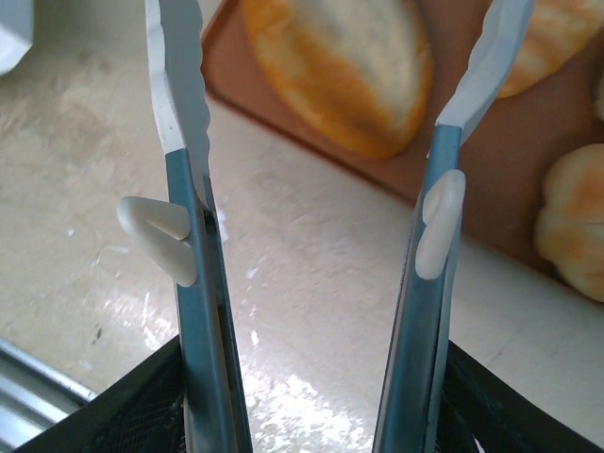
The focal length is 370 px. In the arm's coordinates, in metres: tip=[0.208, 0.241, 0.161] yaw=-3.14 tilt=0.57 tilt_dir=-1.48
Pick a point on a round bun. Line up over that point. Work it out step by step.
Round bun: pixel (346, 63)
Spot straight below the gripper: (322, 291)
Error right in the picture ≈ 0.016 m
Error up in the picture ≈ 0.126 m
Picture right, in the arm's axes = (cos(yaw), sin(yaw)) = (cos(-3.14), sin(-3.14)) = (-1.000, -0.002)
Picture up, in the arm's axes = (-sin(yaw), cos(yaw)) = (0.002, -1.000)
Move = error right · picture right + error up · picture up = 0.016 · (-1.000, -0.002) + 0.126 · (0.002, -1.000) = (-0.016, -0.126) m
Goal = tip + move = (0.208, 0.241) + (-0.016, -0.126) = (0.192, 0.115) m
Length of the move = √((-0.016)² + (-0.126)²) = 0.127 m
Already lined up (within 0.02 m)? 0.127 ≥ 0.02, so no
